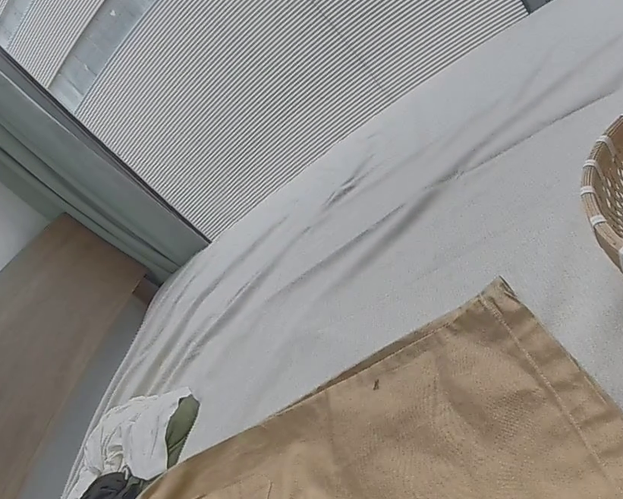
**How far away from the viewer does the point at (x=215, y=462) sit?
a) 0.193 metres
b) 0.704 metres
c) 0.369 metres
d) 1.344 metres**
c

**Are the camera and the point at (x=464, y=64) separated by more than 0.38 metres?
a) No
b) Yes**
b

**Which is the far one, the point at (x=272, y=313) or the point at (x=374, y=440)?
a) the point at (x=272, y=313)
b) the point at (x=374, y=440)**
a

